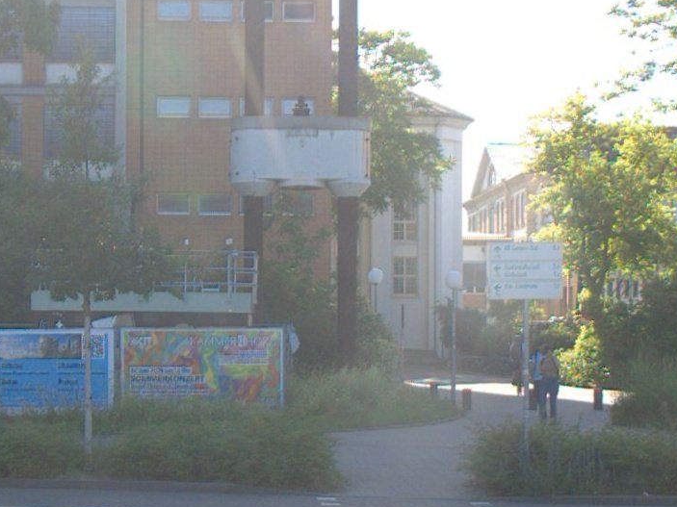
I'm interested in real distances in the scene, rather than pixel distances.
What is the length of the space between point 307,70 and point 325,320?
2022cm

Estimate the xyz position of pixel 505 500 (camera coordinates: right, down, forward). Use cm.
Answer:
(222, 314, 2077)

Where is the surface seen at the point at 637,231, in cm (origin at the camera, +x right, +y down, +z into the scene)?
(1088, -74, 5790)

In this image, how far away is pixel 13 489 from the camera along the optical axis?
21.7 m

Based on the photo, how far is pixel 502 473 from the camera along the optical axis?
69.6 ft

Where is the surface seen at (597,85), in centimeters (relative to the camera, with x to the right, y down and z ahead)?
(885, -549, 5444)

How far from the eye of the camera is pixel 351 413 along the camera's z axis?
32.3 meters

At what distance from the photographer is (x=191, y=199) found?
200 feet

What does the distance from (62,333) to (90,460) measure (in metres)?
9.71

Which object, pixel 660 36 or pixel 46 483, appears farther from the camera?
pixel 660 36

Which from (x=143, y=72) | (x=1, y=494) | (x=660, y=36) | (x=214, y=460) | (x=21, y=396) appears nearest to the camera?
(x=1, y=494)

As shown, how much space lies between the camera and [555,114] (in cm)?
6088

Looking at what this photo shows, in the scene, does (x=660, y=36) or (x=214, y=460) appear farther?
(x=660, y=36)

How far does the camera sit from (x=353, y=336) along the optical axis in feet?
131

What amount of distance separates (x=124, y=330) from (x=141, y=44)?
3057 centimetres

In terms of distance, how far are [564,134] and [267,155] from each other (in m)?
24.6

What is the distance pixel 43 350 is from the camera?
3214 cm

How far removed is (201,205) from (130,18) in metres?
7.47

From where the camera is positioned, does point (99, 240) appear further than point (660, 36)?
No

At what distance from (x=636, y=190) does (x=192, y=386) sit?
2963cm

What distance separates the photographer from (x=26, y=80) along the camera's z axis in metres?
60.5

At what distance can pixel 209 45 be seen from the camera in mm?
61142

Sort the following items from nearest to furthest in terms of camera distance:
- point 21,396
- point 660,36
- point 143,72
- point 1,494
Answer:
point 1,494
point 21,396
point 660,36
point 143,72
